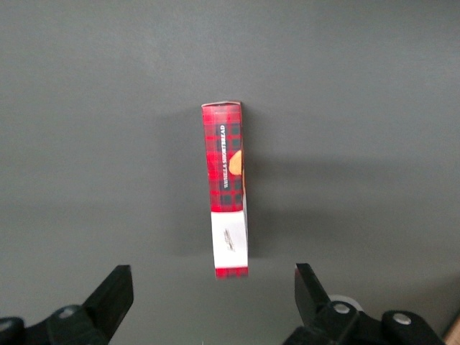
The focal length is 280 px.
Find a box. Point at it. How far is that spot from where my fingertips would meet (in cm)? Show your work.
Where the fingertips would meet: pixel (211, 265), depth: about 16.3 cm
Box: pixel (223, 120), depth: about 29.2 cm
Forward = object depth - fingertip depth = 29.2 - 16.3 = 12.9 cm
Right of the fingertips: about 0.3 cm
Down from the fingertips: about -11.1 cm
Distance = sqrt(forward^2 + right^2 + down^2) = sqrt(12.9^2 + 0.3^2 + (-11.1)^2) = 17.0 cm
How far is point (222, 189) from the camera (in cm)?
31.5
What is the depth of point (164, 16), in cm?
35.5
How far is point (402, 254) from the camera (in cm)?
44.4
